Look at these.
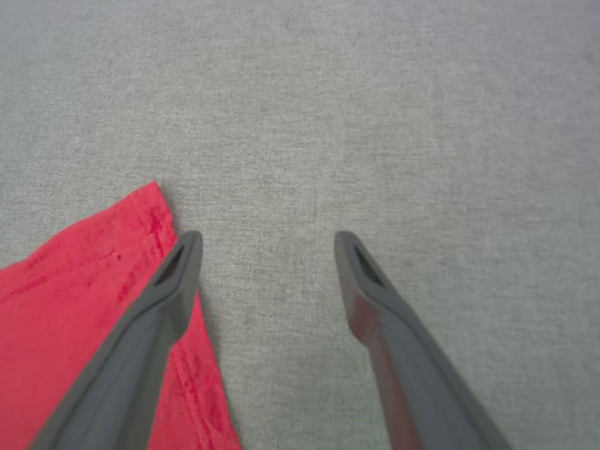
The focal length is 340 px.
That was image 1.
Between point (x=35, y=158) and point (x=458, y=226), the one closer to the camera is point (x=458, y=226).
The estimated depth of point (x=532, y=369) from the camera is 6.1 inches.
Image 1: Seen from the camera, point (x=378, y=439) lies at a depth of 5.9 inches.
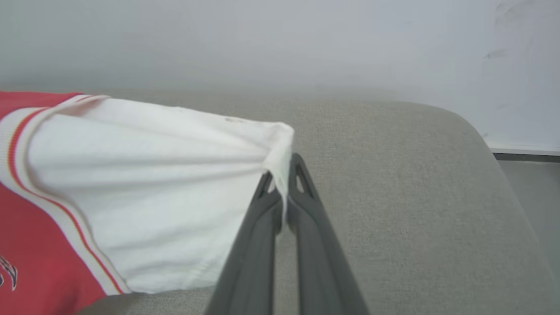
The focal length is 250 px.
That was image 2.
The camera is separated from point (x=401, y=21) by 17.1 inches.
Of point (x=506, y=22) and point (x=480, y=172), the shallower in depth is point (x=480, y=172).
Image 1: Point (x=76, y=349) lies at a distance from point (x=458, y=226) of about 8.0 inches.
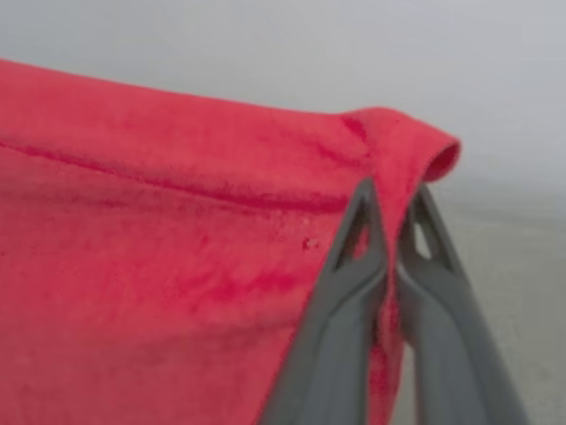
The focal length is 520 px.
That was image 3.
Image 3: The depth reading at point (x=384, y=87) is 19.5 inches.
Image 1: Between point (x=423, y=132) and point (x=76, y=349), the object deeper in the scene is point (x=423, y=132).
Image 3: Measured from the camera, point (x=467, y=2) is 15.9 inches away.
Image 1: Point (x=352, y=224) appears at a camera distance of 6.9 inches.
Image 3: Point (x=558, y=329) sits 13.8 inches from the camera.
